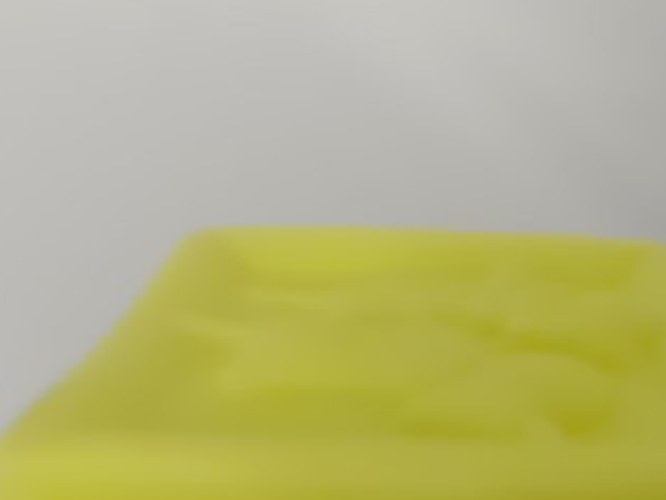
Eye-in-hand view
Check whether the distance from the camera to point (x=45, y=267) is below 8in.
Nope
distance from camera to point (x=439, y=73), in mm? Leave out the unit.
330
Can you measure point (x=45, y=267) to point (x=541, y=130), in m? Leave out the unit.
0.165
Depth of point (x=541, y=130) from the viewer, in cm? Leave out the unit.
33.3
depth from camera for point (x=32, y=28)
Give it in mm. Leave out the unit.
338
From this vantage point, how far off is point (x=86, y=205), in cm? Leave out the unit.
35.2
